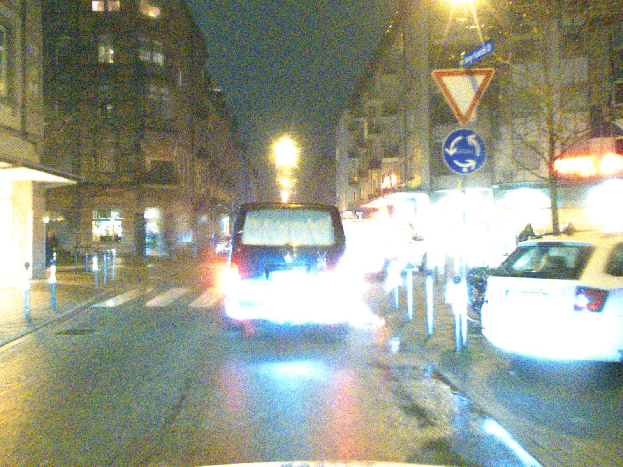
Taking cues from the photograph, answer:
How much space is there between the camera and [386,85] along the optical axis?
27.3ft

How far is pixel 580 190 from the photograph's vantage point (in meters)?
33.1

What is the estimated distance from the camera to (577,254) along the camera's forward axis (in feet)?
21.2

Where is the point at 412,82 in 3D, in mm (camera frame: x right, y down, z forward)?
(1357, -1939, 8503)

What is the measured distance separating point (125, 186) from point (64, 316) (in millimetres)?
31665

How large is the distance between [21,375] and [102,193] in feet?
120

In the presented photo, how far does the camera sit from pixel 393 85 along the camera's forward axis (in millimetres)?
8490

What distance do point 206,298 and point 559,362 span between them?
914 centimetres

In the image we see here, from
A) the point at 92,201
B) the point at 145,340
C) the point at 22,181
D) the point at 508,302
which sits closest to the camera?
the point at 508,302

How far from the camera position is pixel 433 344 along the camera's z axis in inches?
335

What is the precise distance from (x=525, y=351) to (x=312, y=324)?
9.94ft

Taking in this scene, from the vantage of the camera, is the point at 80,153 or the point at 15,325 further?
the point at 80,153

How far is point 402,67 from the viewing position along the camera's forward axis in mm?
8560

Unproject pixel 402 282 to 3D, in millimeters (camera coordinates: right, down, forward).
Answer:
(1789, 928, 12478)

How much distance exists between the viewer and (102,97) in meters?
41.6

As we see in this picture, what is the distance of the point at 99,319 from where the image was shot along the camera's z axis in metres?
10.8

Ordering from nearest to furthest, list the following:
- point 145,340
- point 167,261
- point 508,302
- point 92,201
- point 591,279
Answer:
1. point 591,279
2. point 508,302
3. point 145,340
4. point 167,261
5. point 92,201

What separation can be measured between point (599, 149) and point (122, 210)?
1139 inches

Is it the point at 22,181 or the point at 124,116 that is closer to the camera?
the point at 22,181

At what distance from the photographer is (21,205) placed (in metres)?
19.0

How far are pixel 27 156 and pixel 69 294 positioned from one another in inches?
386

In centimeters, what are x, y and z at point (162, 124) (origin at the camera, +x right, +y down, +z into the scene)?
(-1005, -701, 4214)

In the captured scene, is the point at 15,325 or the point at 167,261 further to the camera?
the point at 167,261
